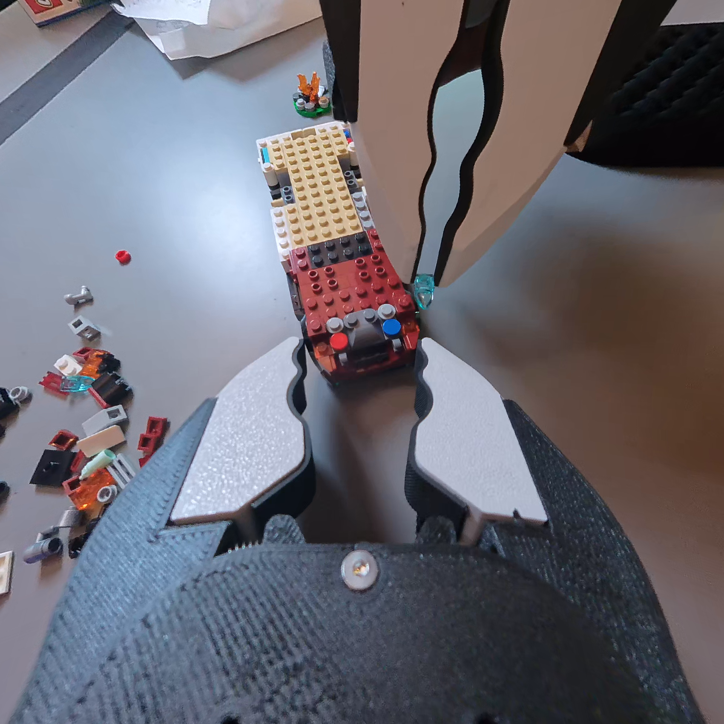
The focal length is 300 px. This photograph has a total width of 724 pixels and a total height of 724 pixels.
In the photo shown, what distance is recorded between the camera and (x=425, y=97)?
8.8 cm

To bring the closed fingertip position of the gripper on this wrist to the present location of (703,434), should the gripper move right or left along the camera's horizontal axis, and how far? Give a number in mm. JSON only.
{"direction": "right", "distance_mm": 153}

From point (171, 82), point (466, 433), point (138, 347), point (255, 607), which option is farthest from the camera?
point (171, 82)

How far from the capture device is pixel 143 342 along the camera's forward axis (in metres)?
0.174

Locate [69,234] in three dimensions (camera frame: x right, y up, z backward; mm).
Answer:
(-202, 88, -210)

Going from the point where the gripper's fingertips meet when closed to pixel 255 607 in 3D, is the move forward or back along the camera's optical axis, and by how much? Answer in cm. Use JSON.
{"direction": "back", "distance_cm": 9.9}

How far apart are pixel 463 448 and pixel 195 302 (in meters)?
0.174

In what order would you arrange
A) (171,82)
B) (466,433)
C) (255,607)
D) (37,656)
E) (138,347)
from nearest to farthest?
(255,607) → (466,433) → (37,656) → (138,347) → (171,82)

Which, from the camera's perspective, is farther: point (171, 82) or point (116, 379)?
point (171, 82)

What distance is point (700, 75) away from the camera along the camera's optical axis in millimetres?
198

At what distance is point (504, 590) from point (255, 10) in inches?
16.71

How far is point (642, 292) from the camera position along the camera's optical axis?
164 mm

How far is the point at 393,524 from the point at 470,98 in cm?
30.2

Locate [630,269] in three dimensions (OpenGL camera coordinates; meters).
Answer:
(0.150, 0.052, -0.170)

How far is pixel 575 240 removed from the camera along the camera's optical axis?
0.180 m

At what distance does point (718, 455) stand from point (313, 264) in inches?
7.97

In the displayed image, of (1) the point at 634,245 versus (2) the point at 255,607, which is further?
(1) the point at 634,245

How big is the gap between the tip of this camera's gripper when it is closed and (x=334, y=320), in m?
0.018

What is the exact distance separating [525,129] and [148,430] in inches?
7.65

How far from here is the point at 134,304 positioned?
7.26 inches

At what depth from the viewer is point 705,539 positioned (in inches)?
4.77

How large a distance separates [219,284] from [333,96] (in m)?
0.119

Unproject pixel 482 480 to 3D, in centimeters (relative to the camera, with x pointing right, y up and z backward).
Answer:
(2.7, -2.7, -6.9)

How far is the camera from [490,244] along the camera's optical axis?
112mm

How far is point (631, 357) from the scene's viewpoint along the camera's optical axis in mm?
151

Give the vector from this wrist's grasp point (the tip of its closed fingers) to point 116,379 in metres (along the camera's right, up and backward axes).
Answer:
(-0.130, -0.018, -0.017)

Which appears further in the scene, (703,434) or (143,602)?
(703,434)
